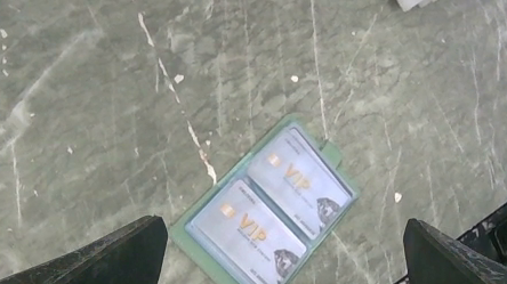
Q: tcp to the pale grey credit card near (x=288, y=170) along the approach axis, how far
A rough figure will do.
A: Approx. 0.18 m.
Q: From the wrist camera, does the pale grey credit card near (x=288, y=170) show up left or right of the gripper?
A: left
